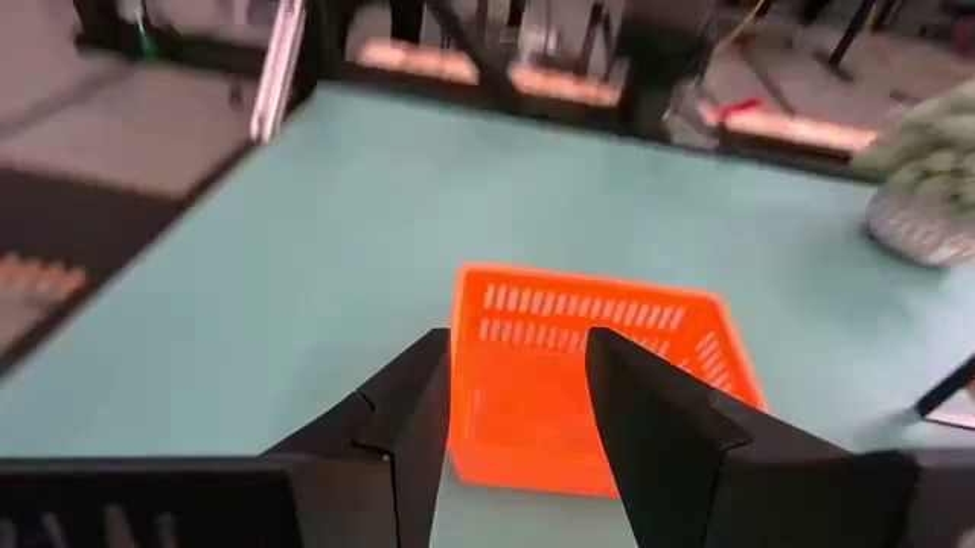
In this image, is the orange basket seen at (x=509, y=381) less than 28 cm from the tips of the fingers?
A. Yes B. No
A
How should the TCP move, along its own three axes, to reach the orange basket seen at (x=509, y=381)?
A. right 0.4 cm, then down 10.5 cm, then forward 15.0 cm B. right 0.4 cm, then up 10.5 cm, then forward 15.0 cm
A
